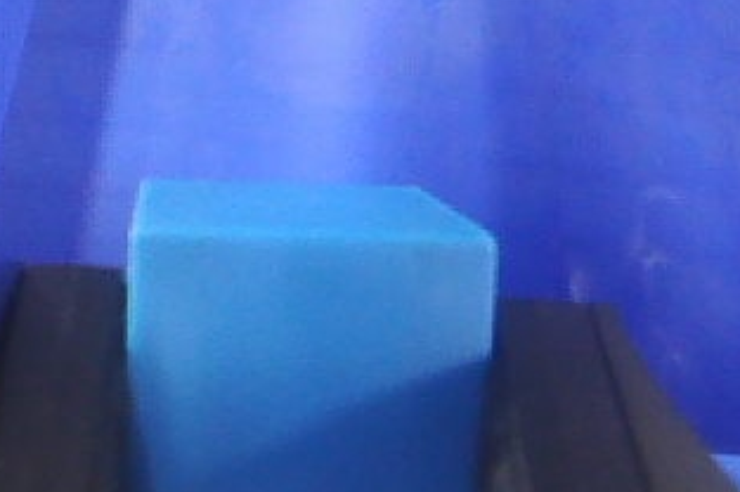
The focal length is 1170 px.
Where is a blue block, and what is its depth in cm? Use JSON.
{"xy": [310, 322], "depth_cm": 10.0}
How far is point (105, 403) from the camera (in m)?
0.091
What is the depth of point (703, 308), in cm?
37.1
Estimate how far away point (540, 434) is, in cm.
8.8
